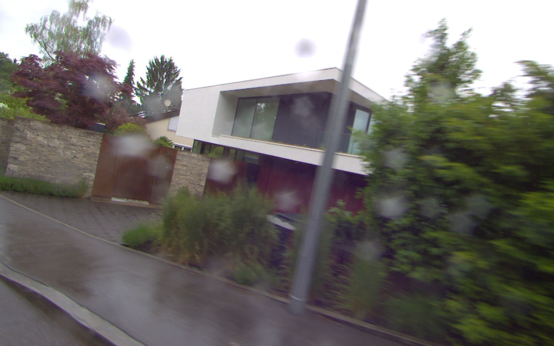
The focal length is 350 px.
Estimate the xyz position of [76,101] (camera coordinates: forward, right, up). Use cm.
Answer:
(1199, -653, 224)

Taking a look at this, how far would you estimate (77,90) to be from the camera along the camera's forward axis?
11.5 m

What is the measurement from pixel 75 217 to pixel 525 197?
324 inches

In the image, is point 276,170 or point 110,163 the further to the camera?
point 276,170

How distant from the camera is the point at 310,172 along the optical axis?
12.0 m

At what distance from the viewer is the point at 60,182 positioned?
11295 millimetres

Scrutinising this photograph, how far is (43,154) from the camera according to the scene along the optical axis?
1104cm

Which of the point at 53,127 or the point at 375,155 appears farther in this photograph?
the point at 53,127

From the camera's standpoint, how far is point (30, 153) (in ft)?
35.7

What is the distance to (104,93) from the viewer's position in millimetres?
11894

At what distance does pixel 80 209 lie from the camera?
918cm

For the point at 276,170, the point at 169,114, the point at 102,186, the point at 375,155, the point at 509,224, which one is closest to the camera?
the point at 509,224

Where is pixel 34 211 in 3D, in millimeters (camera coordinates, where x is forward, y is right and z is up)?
(7724, -5052, -788)

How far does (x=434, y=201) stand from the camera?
137 inches

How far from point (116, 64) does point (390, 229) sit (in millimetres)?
11595

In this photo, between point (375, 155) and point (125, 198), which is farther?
point (125, 198)

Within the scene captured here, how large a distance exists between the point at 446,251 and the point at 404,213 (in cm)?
68

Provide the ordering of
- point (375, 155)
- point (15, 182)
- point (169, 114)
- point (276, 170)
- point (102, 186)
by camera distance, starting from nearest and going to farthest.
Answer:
point (375, 155) < point (15, 182) < point (102, 186) < point (276, 170) < point (169, 114)

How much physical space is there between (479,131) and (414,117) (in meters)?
1.02

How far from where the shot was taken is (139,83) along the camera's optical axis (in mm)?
53482

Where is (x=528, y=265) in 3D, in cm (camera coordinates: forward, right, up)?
(268, 203, -72)

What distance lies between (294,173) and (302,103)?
4.85 m

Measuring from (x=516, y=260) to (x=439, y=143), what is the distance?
1.38 m
